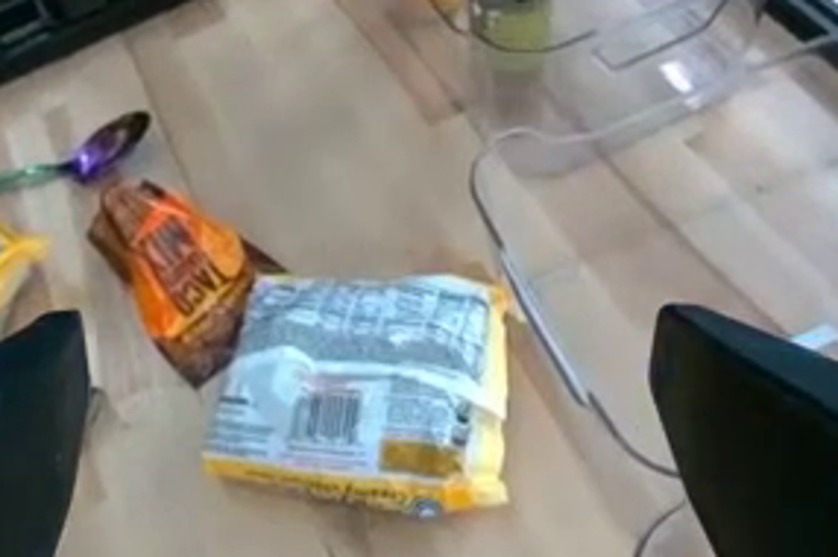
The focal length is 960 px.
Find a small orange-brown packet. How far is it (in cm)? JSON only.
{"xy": [174, 250], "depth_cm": 52.0}
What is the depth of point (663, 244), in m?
0.480
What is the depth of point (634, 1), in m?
0.589
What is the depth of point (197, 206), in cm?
56.2
